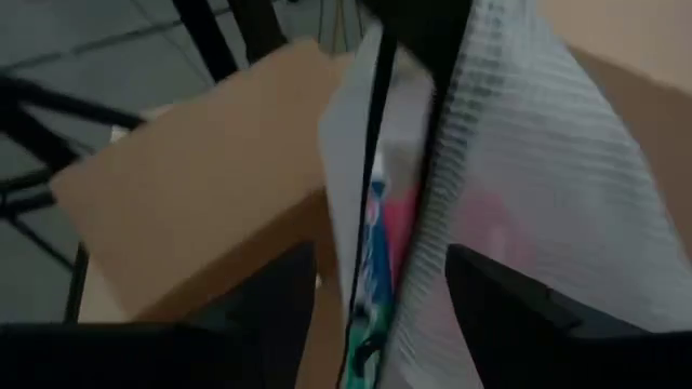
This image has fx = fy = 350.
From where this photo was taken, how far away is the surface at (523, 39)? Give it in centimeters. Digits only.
10.9
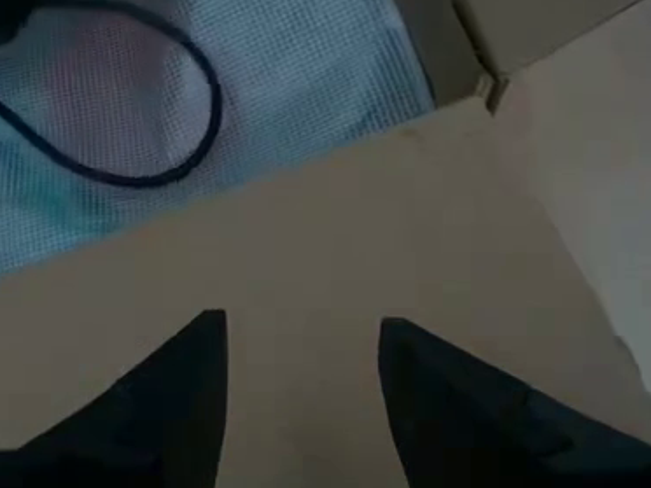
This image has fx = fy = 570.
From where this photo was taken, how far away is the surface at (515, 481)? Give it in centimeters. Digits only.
6.4
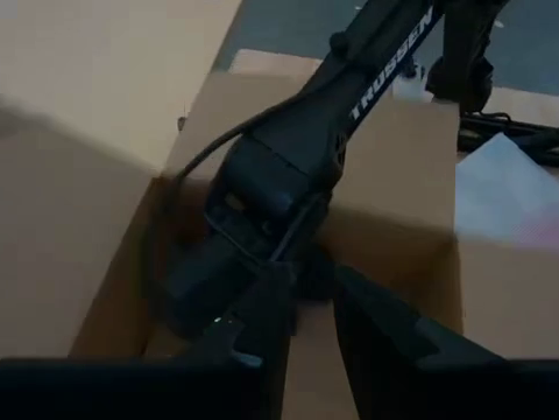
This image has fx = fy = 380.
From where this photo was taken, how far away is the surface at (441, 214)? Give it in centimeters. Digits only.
35.3
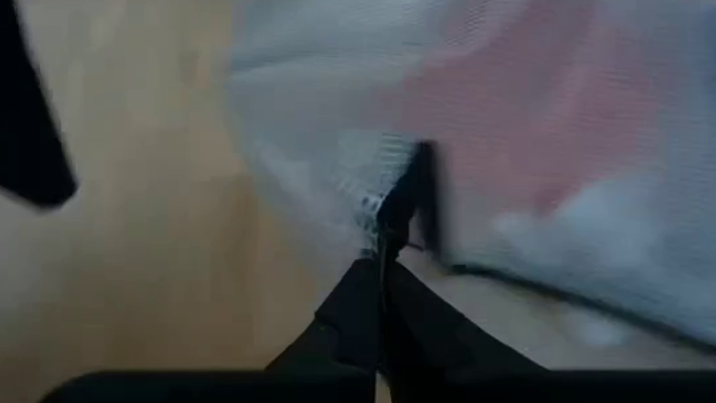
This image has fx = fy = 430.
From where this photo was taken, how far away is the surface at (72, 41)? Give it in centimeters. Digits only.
29.2
